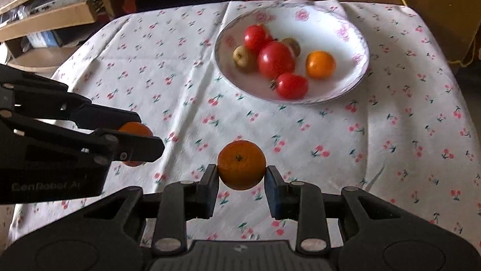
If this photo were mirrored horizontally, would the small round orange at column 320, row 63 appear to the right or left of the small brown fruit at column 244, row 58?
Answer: left
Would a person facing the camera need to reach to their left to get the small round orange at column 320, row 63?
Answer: yes
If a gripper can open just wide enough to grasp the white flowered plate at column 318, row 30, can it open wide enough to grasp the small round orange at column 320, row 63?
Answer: yes
